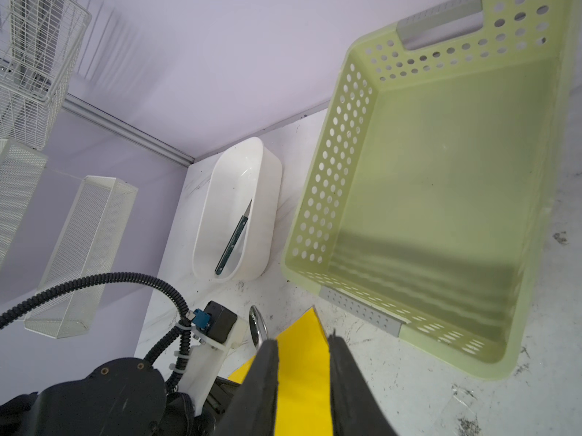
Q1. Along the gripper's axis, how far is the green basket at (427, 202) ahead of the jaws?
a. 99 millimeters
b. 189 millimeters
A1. b. 189 millimeters

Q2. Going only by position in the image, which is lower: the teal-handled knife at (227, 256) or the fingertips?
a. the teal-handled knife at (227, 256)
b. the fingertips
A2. b. the fingertips

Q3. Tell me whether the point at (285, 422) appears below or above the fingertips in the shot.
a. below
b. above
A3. a. below

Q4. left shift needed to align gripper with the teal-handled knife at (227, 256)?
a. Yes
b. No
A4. a. Yes

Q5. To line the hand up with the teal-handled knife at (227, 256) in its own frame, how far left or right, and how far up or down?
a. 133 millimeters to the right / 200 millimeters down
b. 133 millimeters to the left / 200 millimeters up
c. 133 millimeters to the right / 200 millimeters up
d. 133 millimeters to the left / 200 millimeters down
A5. d. 133 millimeters to the left / 200 millimeters down

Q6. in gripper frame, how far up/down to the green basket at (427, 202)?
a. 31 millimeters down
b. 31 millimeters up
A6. a. 31 millimeters down

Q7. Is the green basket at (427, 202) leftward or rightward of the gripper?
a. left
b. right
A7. b. right

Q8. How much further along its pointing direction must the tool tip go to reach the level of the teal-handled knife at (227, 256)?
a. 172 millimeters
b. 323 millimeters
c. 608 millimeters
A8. b. 323 millimeters

